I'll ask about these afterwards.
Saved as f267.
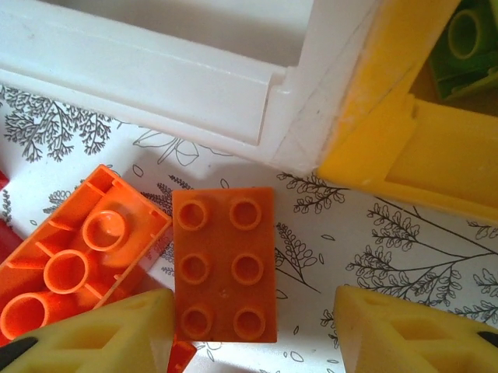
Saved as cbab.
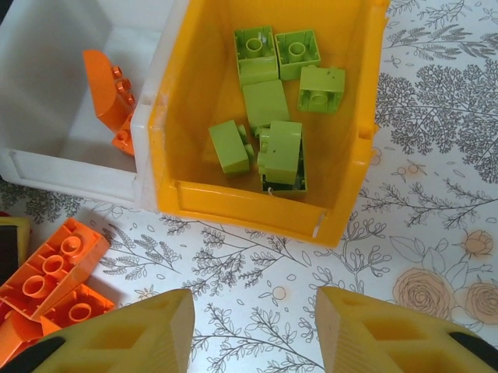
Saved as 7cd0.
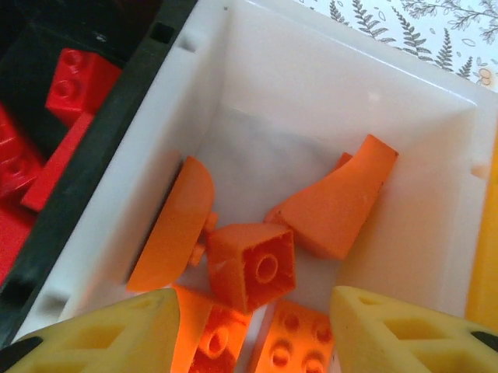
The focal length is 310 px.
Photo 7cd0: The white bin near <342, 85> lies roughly 9.2 cm from the fingertips.
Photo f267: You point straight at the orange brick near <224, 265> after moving 0.9 cm to the left and 1.1 cm up.
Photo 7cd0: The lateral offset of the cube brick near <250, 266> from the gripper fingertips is 0.1 cm to the left.
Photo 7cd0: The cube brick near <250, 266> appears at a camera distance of 12.3 cm.
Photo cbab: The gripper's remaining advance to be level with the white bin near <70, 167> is 12.2 cm.
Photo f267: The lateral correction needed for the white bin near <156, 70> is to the left.
